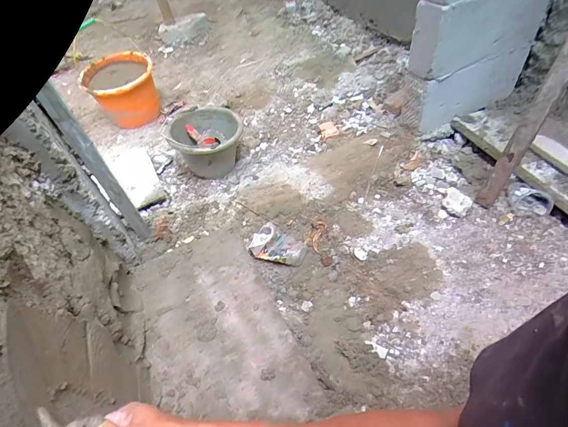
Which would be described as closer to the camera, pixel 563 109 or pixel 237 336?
pixel 237 336

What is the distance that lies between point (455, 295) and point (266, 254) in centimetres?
46.7

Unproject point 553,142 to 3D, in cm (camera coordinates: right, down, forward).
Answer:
(78.9, -20.7, 98.0)

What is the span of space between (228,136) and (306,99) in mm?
438

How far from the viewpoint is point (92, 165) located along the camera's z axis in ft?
2.492

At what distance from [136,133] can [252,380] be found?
1.099 meters

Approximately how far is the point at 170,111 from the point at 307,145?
667mm

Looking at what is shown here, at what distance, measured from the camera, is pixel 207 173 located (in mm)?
1128

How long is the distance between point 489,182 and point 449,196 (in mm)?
101

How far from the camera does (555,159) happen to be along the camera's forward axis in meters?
0.934

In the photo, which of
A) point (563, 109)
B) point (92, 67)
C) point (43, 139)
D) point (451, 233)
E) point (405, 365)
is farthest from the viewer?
point (92, 67)

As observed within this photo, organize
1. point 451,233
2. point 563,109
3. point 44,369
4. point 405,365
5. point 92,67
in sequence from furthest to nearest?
point 92,67, point 563,109, point 451,233, point 405,365, point 44,369

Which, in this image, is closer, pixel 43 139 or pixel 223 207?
pixel 43 139

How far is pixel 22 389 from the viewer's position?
1.134 feet

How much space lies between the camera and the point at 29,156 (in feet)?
1.990

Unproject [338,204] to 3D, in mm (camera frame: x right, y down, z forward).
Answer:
(162, -28, 1000)

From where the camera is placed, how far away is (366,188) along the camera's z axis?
3.408 feet

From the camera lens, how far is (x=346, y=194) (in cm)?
102.2

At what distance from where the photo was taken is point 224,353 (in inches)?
27.74

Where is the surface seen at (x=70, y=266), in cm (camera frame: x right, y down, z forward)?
(-38.8, 9.7, 60.9)

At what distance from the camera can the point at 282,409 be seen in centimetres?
63.2

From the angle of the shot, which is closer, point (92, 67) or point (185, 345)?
point (185, 345)

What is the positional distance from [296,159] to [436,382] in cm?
74.2
